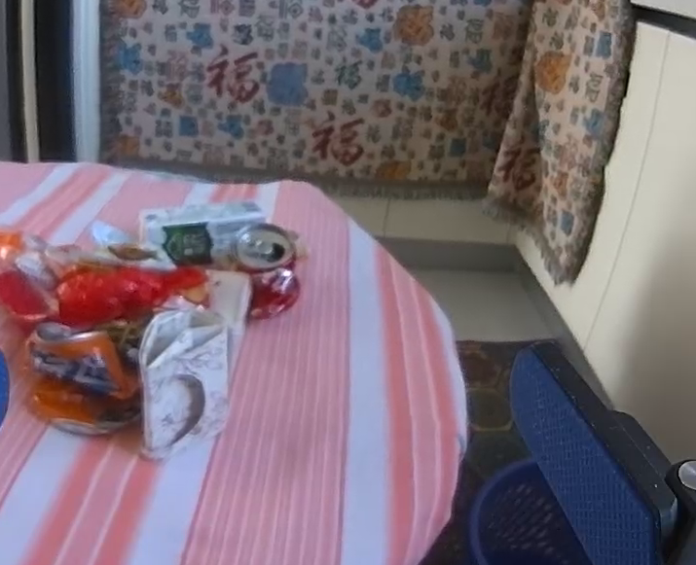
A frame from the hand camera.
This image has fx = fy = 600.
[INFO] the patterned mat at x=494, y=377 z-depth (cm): 119.7
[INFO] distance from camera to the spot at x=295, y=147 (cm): 128.1
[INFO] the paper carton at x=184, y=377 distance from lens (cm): 34.4
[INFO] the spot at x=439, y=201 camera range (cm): 141.0
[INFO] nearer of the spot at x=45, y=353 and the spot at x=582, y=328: spot at x=45, y=353
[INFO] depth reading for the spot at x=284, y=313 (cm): 50.4
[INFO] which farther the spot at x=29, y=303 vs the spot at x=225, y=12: spot at x=225, y=12
